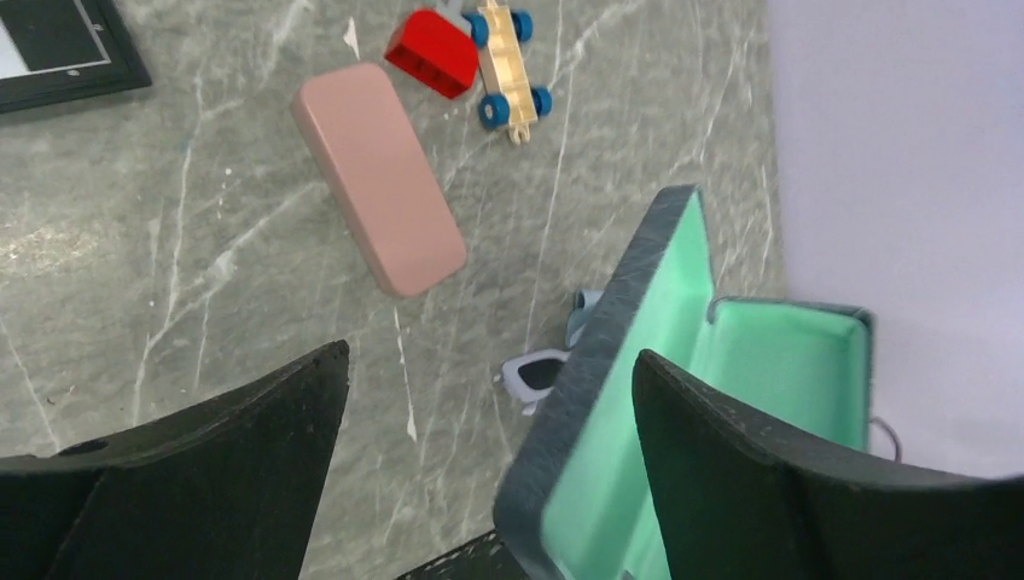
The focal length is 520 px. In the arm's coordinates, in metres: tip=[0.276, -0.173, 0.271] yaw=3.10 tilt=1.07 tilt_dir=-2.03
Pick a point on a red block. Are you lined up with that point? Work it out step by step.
Red block: pixel (431, 48)
Spot straight below the gripper: (278, 329)
Gap right in the picture ≈ 0.091 m
Gap up in the picture ≈ 0.209 m
Picture right, in the arm's axes = (cos(yaw), sin(yaw)) = (cos(3.10), sin(3.10)) = (-0.999, 0.042)
Picture up, in the arm's axes = (-sin(yaw), cos(yaw)) = (-0.042, -0.999)
Move = gap right · picture right + gap up · picture up = 0.091 · (-0.999, 0.042) + 0.209 · (-0.042, -0.999) = (-0.100, -0.205) m
Goal = tip + move = (0.276, -0.173) + (-0.100, -0.205) = (0.176, -0.378) m
Length of the move = √((-0.100)² + (-0.205)²) = 0.228 m
Lined up (within 0.02 m)? 0.228 ≥ 0.02, so no
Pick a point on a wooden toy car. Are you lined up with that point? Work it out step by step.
Wooden toy car: pixel (517, 103)
Spot straight below the gripper: (278, 329)
Gap right in the picture ≈ 0.178 m
Gap up in the picture ≈ 0.193 m
Picture right, in the arm's axes = (cos(yaw), sin(yaw)) = (cos(3.10), sin(3.10)) = (-0.999, 0.042)
Picture up, in the arm's axes = (-sin(yaw), cos(yaw)) = (-0.042, -0.999)
Move = gap right · picture right + gap up · picture up = 0.178 · (-0.999, 0.042) + 0.193 · (-0.042, -0.999) = (-0.186, -0.185) m
Goal = tip + move = (0.276, -0.173) + (-0.186, -0.185) = (0.090, -0.358) m
Length of the move = √((-0.186)² + (-0.185)²) = 0.262 m
Lined up (within 0.02 m)? 0.262 ≥ 0.02, so no
